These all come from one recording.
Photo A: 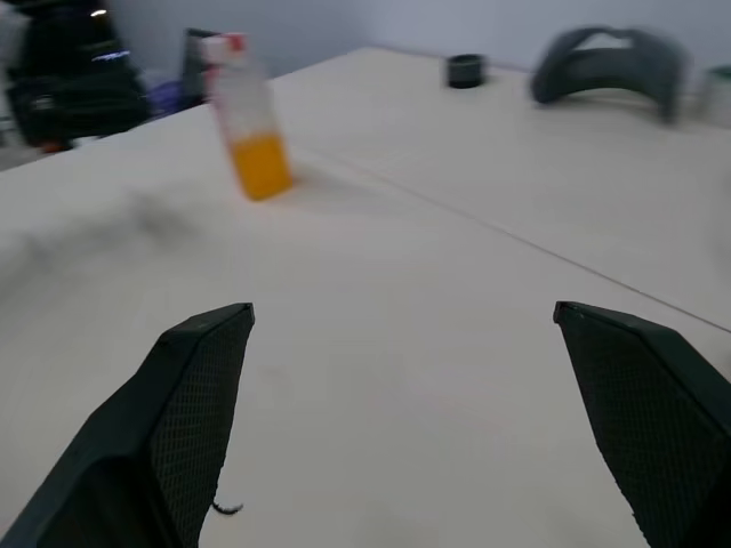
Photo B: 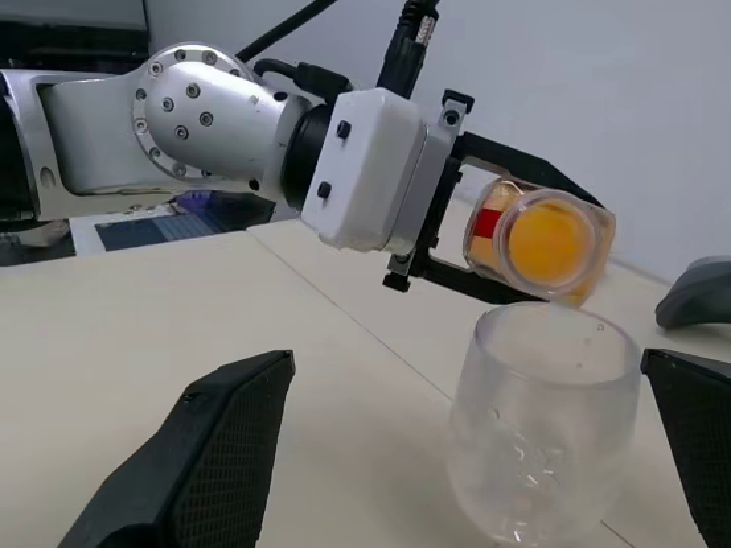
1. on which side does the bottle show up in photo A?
left
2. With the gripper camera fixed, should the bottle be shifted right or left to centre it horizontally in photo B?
left
